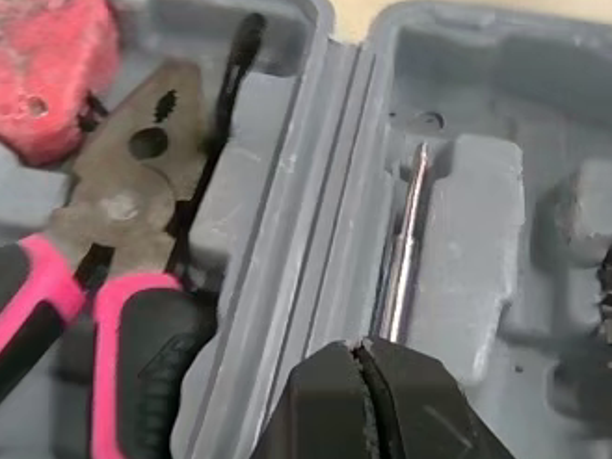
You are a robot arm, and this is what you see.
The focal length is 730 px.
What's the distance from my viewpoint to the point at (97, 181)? 14.9 centimeters
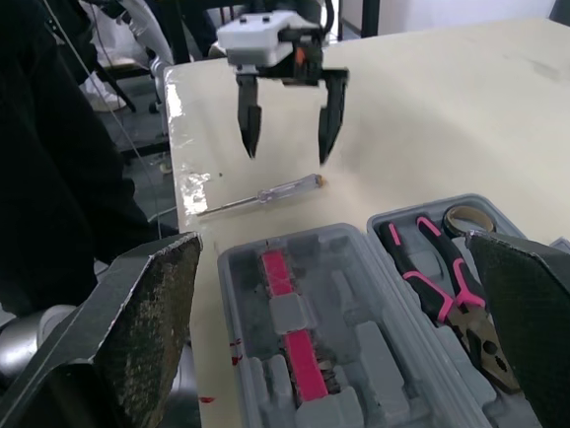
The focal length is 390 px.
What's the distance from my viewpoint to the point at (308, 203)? 39.3 centimeters
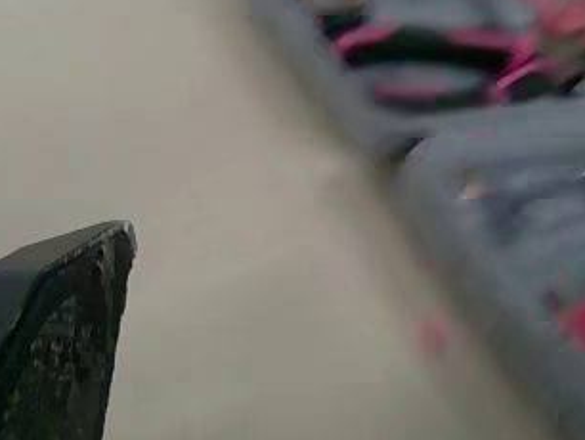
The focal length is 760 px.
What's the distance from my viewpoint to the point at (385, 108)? 24.6 centimeters
